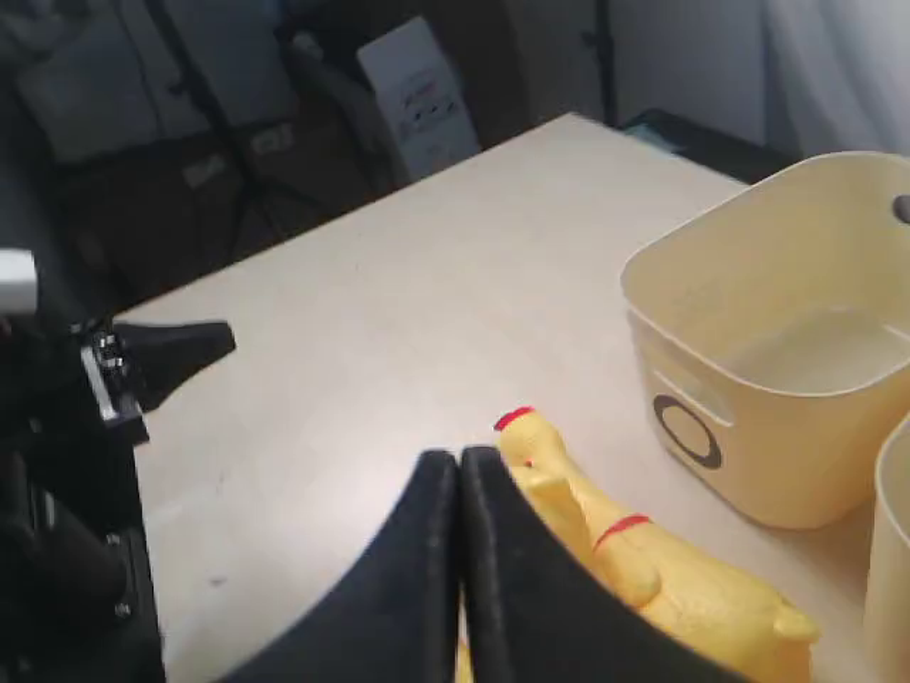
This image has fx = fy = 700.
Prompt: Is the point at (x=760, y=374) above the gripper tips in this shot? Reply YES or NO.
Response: YES

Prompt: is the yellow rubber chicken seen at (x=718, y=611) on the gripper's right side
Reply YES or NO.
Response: YES

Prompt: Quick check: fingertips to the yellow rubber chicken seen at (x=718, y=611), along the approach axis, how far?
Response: 17.2 cm

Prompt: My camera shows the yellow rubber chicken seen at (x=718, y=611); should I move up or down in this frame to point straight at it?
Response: Down

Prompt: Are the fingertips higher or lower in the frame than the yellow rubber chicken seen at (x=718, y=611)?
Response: Higher

